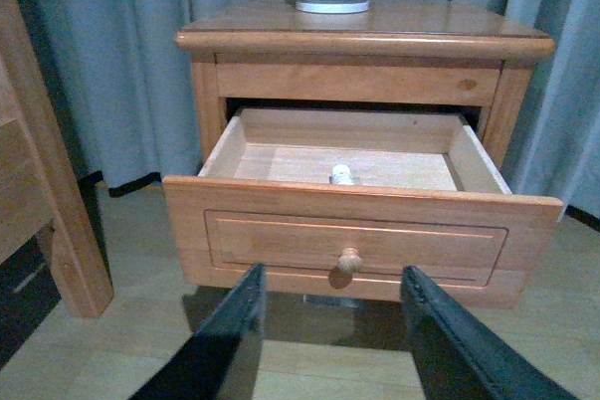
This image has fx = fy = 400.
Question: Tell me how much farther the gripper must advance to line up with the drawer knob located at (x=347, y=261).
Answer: About 21.2 cm

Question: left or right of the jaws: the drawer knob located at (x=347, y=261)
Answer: Right

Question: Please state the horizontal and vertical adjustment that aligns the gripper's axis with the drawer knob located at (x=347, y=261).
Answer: Right by 4.0 cm, then down by 16.8 cm

